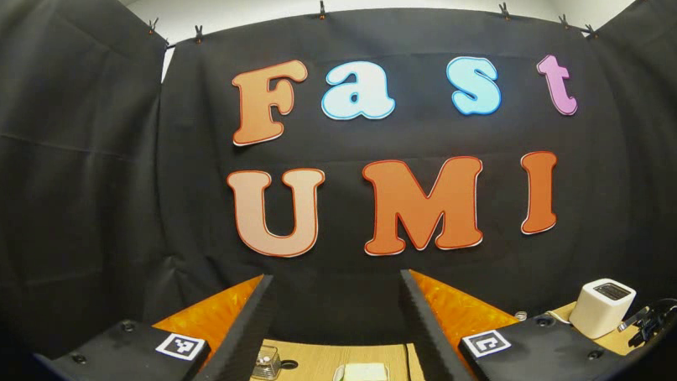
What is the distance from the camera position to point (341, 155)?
70.4 centimetres

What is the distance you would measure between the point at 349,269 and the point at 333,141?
1.337ft

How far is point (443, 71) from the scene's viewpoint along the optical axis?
0.667 metres

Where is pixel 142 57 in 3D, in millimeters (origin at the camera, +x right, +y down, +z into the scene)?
(-668, -480, 615)

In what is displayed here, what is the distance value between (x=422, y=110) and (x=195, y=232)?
0.782 m

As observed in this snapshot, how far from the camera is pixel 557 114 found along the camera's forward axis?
2.062 feet

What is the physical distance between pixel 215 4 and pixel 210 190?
1.887 m

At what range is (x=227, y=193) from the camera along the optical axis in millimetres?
754

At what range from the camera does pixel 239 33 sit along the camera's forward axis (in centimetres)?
75.5

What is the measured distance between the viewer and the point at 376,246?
710 millimetres

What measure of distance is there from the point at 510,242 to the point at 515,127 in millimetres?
385

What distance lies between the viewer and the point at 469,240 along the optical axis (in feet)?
2.280

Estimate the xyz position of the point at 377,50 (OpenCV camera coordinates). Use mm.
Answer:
(120, -469, 694)

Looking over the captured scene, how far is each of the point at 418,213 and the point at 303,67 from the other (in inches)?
22.85

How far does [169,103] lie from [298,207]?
0.592m

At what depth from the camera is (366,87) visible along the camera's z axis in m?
0.692

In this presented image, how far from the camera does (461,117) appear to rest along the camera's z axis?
0.664 m

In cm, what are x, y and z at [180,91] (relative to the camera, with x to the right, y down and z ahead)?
(-53.9, -36.2, 73.9)
